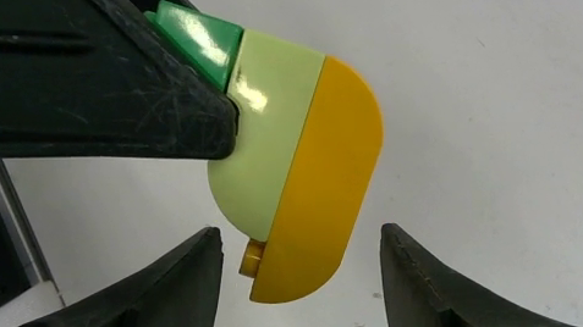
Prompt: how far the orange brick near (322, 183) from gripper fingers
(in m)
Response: 0.04

